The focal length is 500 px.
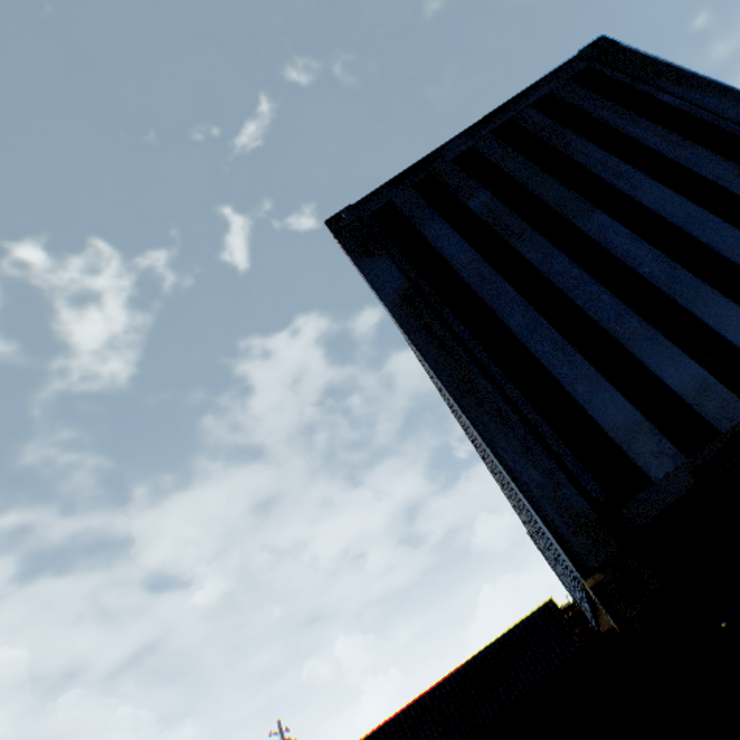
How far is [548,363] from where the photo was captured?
2.49 m

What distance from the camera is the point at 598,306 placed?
2525 millimetres

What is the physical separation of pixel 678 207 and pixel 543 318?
1.02 metres

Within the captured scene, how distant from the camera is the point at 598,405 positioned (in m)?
2.30

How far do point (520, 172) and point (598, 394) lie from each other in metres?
1.67

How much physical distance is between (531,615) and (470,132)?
26.6m

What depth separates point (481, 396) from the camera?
2.54 m

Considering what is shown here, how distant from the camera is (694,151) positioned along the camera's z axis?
8.91 ft

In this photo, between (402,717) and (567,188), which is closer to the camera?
(567,188)

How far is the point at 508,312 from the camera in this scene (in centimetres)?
272

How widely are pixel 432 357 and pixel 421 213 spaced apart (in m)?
1.17

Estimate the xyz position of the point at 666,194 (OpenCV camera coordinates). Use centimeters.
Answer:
(172, -101, 266)

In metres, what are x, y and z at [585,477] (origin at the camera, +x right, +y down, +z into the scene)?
(0.97, 0.47, 2.19)

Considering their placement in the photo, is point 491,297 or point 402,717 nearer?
point 491,297

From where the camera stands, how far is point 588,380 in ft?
7.78

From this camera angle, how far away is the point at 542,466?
2269 millimetres

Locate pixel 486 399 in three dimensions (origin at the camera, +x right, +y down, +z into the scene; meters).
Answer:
(0.60, 0.15, 2.52)

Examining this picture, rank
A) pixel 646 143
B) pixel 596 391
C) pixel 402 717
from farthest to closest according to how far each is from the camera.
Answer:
1. pixel 402 717
2. pixel 646 143
3. pixel 596 391

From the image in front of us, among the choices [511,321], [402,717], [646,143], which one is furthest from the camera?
[402,717]

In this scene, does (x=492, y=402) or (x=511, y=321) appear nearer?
(x=492, y=402)

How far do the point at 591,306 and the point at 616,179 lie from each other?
944mm

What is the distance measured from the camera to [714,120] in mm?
2760

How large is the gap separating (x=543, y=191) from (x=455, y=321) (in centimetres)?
108
